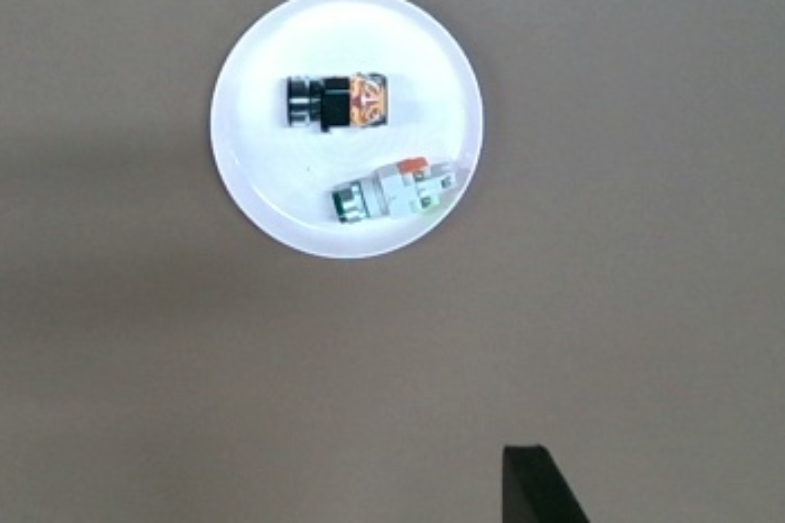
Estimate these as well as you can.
How far is the orange switch at [335, 99] from me, looking through this camera? Use centimetres.
57.6 cm
For alignment with the orange switch at [335, 99], is a left correction of the hand required?
no
wrist view, how much up or down to line the jaws with the orange switch at [335, 99]? Use centimetres.
up: 4.4 cm
